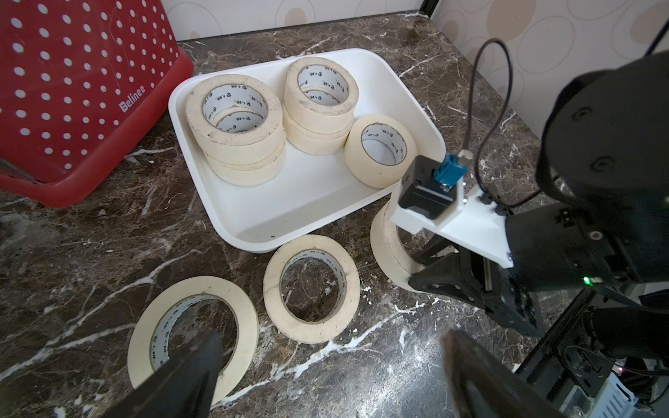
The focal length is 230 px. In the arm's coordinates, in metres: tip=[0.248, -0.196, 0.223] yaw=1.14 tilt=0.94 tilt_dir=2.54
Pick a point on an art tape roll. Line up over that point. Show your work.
Art tape roll: at (319, 247)
Spot straight below the gripper: (295, 334)
Offset right in the image ≈ 0.025 m
Offset up in the image ≈ 0.092 m
Image right, in the arm's axes = (cos(yaw), sin(yaw)) = (cos(1.14), sin(1.14)) = (0.418, 0.909)
Image up, in the arm's axes = (-sin(yaw), cos(yaw)) = (-0.909, 0.418)
Move = offset right × image right + offset up × image up = 0.025 × (0.418, 0.909) + 0.092 × (-0.909, 0.418) = (-0.073, 0.061) m
New position = tip + move = (0.248, -0.196) + (-0.073, 0.061) = (0.175, -0.135) m
Length of the move = √((-0.073)² + 0.061²) = 0.095 m
Lined up already (within 0.02 m)? 0.095 ≥ 0.02, so no
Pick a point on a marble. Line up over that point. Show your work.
Marble: at (89, 258)
Spot straight below the gripper: (295, 334)
Offset right in the image ≈ -0.238 m
Offset up in the image ≈ 0.074 m
Image right, in the arm's axes = (cos(yaw), sin(yaw)) = (cos(1.14), sin(1.14)) = (0.418, 0.909)
Image up, in the arm's axes = (-sin(yaw), cos(yaw)) = (-0.909, 0.418)
Move = offset right × image right + offset up × image up = -0.238 × (0.418, 0.909) + 0.074 × (-0.909, 0.418) = (-0.167, -0.185) m
New position = tip + move = (0.248, -0.196) + (-0.167, -0.185) = (0.081, -0.381) m
Length of the move = √((-0.167)² + (-0.185)²) = 0.249 m
Lined up already (within 0.02 m)? 0.249 ≥ 0.02, so no
